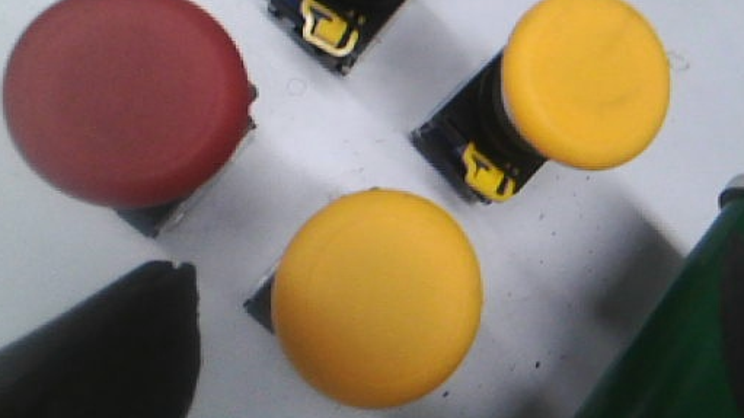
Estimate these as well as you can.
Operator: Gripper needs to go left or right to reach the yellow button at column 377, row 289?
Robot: left
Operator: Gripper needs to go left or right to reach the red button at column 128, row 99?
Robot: left
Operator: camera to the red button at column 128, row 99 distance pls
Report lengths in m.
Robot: approx. 0.121 m
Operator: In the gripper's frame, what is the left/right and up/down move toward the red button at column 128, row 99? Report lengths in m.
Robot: 0.055 m left and 0.036 m up
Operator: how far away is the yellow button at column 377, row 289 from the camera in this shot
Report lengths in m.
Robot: approx. 0.128 m
